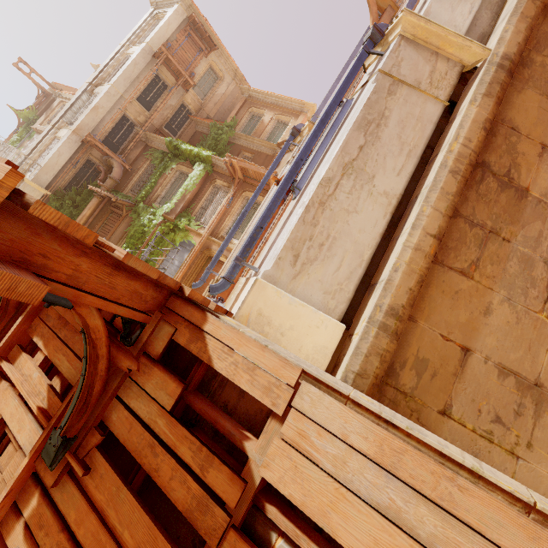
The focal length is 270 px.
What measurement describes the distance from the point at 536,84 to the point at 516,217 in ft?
6.28

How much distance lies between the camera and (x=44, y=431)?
2.13m

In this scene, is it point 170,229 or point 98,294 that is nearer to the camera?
point 98,294

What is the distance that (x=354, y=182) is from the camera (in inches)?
129

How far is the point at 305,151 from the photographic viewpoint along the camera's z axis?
11.5 feet

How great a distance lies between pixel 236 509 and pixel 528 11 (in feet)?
20.3

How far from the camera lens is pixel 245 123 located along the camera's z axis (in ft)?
68.6

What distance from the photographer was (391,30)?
3893mm

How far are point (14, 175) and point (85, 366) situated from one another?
1.47m

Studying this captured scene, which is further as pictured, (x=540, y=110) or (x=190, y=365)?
(x=540, y=110)

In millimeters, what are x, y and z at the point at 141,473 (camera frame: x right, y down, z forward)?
(-964, 1457, 1997)

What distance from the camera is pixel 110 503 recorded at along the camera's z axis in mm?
1852

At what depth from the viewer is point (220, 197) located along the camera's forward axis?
16.0 metres

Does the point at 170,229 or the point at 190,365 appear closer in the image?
the point at 190,365

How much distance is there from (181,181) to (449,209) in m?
17.1

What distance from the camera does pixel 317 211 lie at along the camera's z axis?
10.5ft

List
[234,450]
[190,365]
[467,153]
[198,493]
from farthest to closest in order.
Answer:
[467,153], [190,365], [234,450], [198,493]

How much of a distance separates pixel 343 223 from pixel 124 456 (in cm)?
306

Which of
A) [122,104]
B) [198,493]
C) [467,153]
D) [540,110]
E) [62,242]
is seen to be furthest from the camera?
[122,104]

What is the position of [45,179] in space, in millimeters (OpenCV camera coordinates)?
(-13338, -5530, 16016)

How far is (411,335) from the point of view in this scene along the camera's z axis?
2.74 metres

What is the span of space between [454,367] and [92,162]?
2179 cm

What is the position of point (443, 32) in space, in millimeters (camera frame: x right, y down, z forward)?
(2257, -3216, 3656)
